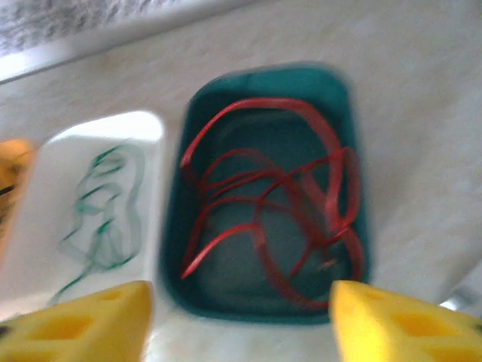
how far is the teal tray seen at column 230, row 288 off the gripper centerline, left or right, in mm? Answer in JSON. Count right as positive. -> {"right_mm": -10}
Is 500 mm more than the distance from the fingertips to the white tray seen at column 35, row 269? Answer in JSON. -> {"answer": true}
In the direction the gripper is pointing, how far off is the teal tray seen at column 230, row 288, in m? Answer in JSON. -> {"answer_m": 0.135}
